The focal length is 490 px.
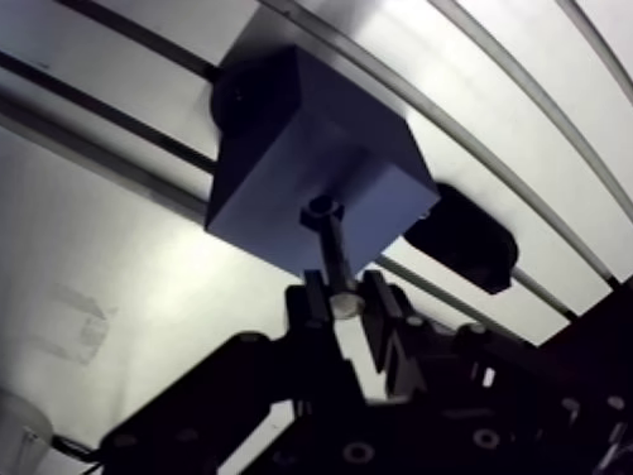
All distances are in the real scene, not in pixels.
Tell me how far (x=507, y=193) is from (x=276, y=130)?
17.6 centimetres

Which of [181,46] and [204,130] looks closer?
[181,46]

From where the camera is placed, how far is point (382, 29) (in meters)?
0.222

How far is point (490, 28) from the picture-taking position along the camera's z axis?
223 mm

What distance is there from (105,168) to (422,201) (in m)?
0.173

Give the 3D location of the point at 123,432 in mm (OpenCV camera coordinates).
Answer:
(-39, 41, 88)

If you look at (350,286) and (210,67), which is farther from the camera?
(210,67)

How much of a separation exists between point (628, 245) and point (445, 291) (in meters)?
0.163

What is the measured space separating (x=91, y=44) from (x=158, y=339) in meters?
0.227

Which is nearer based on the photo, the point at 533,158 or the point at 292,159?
the point at 292,159

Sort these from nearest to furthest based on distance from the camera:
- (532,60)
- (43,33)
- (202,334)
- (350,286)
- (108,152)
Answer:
(350,286)
(43,33)
(532,60)
(108,152)
(202,334)

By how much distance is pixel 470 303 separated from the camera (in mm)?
365

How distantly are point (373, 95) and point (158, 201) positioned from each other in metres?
0.135

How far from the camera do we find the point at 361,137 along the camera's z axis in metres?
0.190

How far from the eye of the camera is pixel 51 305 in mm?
322

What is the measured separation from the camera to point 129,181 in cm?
26.1

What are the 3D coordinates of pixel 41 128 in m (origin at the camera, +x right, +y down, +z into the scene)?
(-0.157, -0.065, 0.242)

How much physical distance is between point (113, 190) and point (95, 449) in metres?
0.390

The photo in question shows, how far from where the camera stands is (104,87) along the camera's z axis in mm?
230

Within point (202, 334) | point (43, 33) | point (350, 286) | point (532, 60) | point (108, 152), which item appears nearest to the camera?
point (350, 286)

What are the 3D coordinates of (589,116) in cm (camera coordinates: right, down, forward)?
(17.0, -7.3, 25.9)

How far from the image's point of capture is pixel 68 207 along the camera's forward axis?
26.5cm

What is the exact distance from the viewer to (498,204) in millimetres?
300
